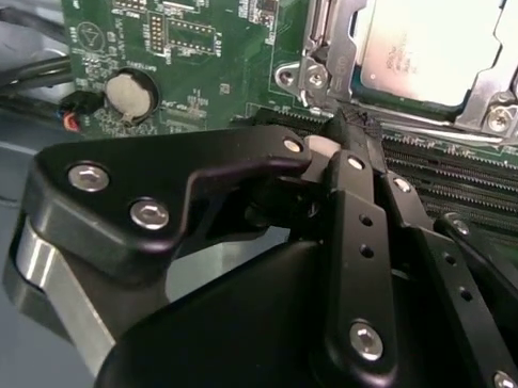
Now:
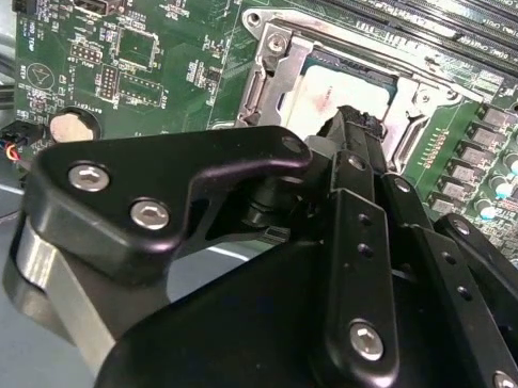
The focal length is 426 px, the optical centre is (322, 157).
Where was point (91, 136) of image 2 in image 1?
[147, 99]
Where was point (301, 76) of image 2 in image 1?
out of view
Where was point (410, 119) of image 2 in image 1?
out of view
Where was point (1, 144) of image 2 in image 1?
[60, 114]
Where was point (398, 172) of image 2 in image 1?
out of view
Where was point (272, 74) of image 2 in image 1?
out of view
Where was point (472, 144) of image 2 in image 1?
out of view
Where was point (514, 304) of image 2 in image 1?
on the gripper
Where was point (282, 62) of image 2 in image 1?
out of view
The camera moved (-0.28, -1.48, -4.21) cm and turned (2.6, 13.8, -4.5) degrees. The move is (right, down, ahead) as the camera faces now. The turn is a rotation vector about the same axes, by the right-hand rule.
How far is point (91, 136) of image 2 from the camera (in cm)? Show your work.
Match in image 1: (147, 99)
Lens distortion: small
With the camera's turn undone = (147, 99) rotated by (-2.6, -13.8, 4.5) degrees = (18, 92)
Shift in x = 18 − 91 = -73 px
Pixels from centre = 18 − 322 = -304 px
Depth = (focal length × move right − pixels from centre × move ahead) ÷ shift = (426 × (-0.28) − (-304) × (-4.21)) ÷ (-73) = (-119.28 − 1279.84) ÷ (-73) = -1399.12 ÷ (-73) = 19.2 cm
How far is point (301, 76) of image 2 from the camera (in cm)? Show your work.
Match in image 1: out of view, so can't triangulate
Depth by eye ≈ 18.3 cm
